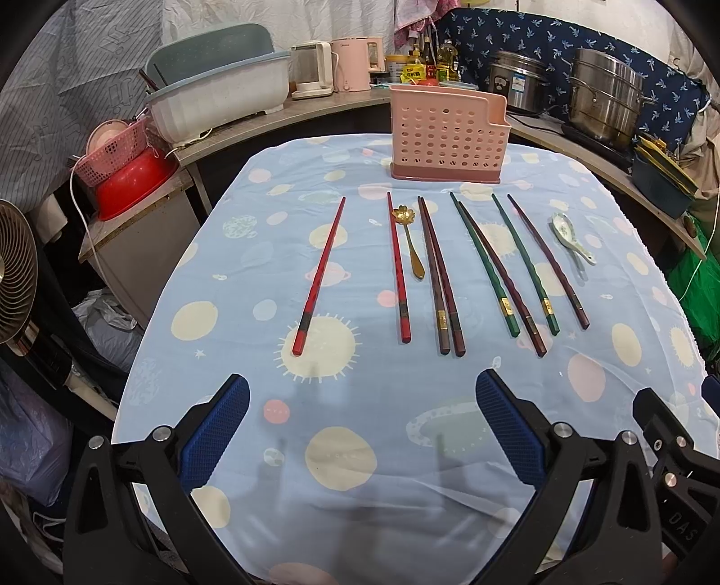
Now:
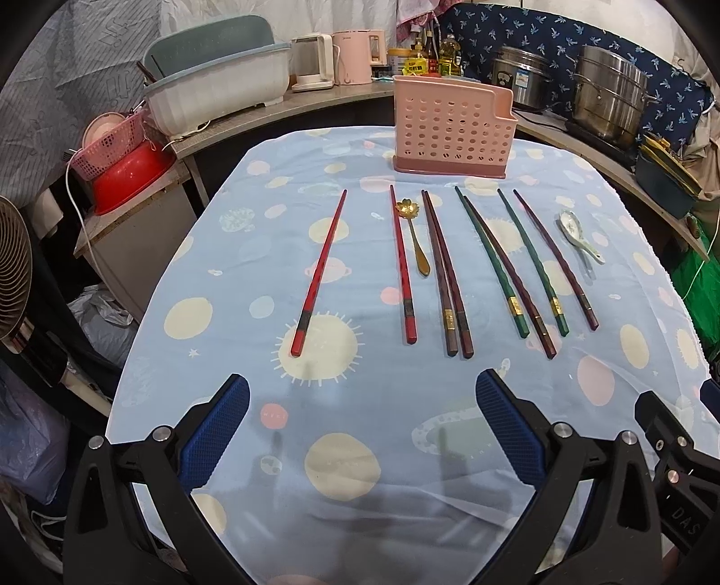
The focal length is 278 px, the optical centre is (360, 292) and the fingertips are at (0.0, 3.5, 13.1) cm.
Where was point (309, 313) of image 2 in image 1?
[310, 315]
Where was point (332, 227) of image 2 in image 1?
[331, 233]
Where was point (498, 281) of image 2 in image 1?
[490, 283]
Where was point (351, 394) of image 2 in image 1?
[350, 391]
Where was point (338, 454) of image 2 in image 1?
[337, 447]
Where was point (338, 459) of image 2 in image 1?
[337, 451]
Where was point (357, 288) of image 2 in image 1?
[355, 291]
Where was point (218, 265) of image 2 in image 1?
[222, 270]
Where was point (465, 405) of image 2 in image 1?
[457, 400]
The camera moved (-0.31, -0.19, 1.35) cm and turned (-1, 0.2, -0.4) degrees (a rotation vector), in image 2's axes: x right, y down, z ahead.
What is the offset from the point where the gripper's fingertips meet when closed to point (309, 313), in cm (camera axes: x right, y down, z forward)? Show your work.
In image 1: (310, 315)
Lens distortion: small
With the camera's turn undone = (310, 315) rotated by (1, -0.2, 0.4) degrees = (309, 310)
Disparity in y = 310 - 313 = -3 px, too small to triangulate
Estimated depth ≈ 23.3 cm
Right of the camera = (x - centre x) · depth / focal length = (309 - 360) · 23.3 / 278 = -4.3 cm
Down from the camera = (y - centre y) · depth / focal length = (313 - 292) · 23.3 / 278 = 1.8 cm
From the fingertips = (right, down, depth) - fingertips = (-4.3, 1.8, 23.3) - (0.0, 3.5, 13.1) = (-4.3, -1.7, 10.2) cm
Between the fingers? no
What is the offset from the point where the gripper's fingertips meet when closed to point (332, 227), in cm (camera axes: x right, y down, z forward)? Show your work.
In image 1: (331, 233)
Lens distortion: small
With the camera's turn undone = (331, 233) rotated by (1, -0.2, 0.4) degrees = (330, 228)
Disparity in x = 330 - 332 = -2 px, too small to triangulate
Estimated depth ≈ 30.6 cm
Right of the camera = (x - centre x) · depth / focal length = (332 - 360) · 30.6 / 278 = -3.1 cm
Down from the camera = (y - centre y) · depth / focal length = (227 - 292) · 30.6 / 278 = -7.2 cm
From the fingertips = (right, down, depth) - fingertips = (-3.1, -7.2, 30.6) - (0.0, 3.5, 13.1) = (-3.1, -10.7, 17.5) cm
Between the fingers? no
